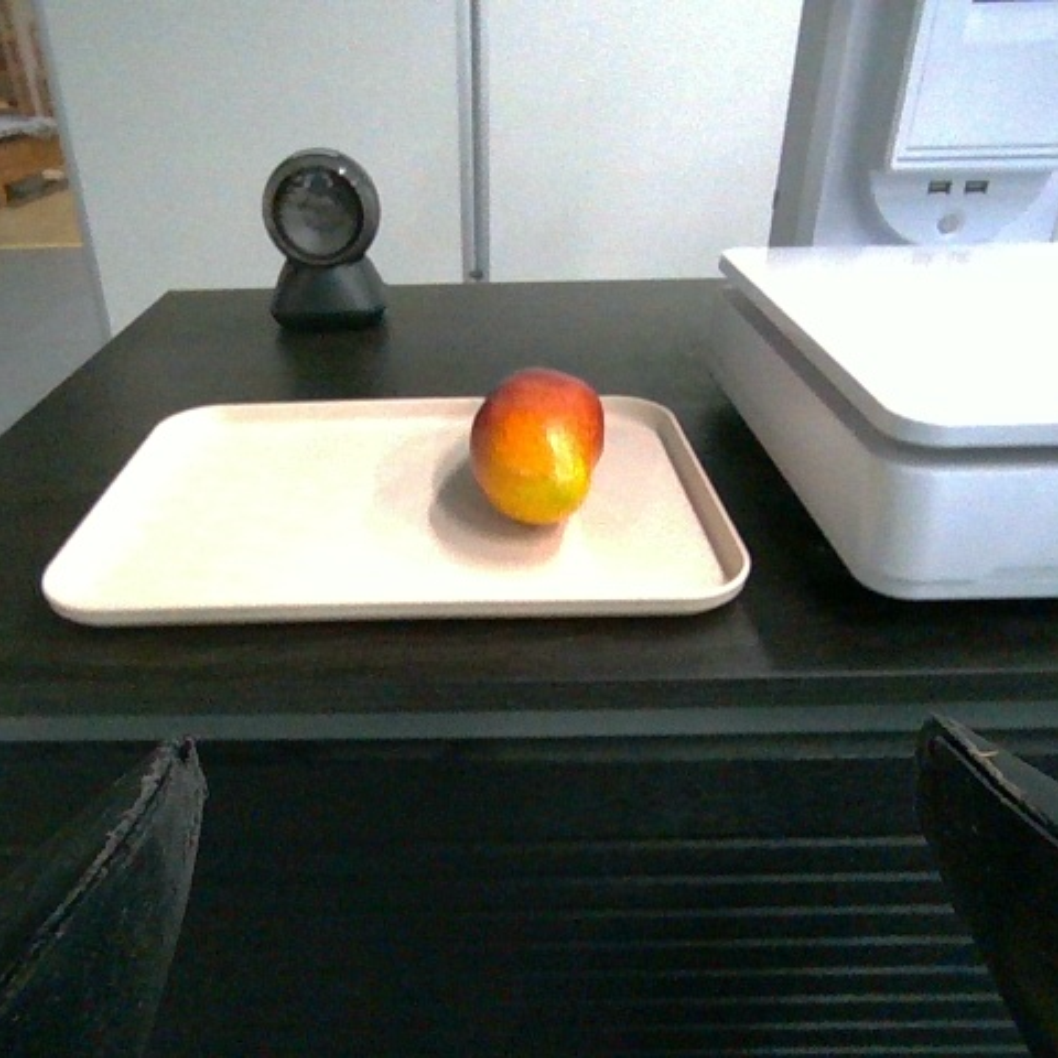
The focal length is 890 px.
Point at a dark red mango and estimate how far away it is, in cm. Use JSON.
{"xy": [536, 444], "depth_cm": 39.6}
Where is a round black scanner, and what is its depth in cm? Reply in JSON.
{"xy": [325, 239], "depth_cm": 70.7}
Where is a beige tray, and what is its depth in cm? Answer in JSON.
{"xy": [278, 519], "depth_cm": 44.1}
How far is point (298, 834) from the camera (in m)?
0.356
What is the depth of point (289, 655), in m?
0.350
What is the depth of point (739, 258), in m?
0.521
